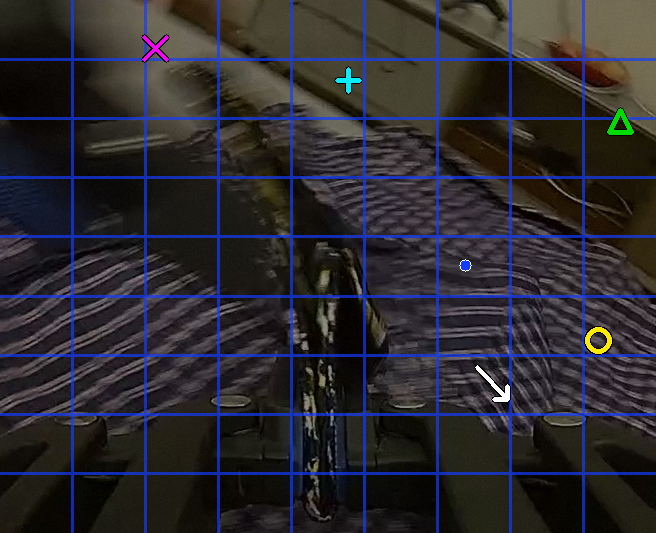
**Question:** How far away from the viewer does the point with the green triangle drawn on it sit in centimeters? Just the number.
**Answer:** 145.2

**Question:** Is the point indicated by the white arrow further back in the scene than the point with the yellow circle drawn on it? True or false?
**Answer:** False

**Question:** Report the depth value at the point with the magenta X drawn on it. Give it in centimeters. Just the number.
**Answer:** 63.4

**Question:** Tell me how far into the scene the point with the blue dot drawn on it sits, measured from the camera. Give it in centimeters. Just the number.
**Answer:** 45.1

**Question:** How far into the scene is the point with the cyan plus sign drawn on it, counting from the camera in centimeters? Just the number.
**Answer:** 175.8

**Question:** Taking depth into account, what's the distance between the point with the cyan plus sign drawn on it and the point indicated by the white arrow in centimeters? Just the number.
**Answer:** 150.4

